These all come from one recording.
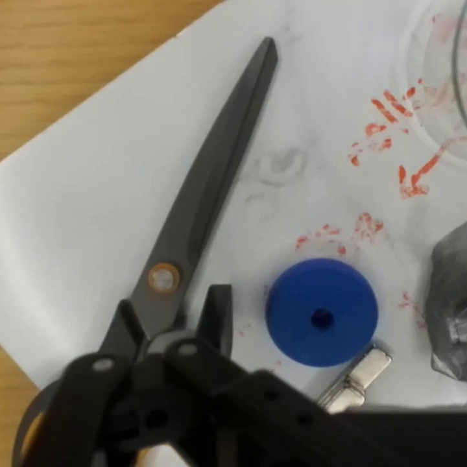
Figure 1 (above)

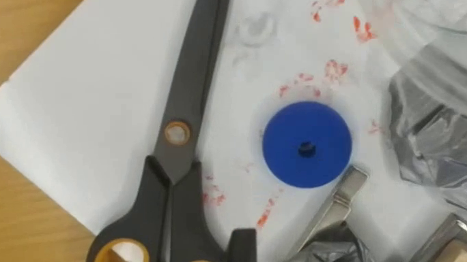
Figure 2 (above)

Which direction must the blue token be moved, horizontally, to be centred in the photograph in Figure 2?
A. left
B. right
A
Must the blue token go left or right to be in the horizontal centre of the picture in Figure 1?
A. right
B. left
B
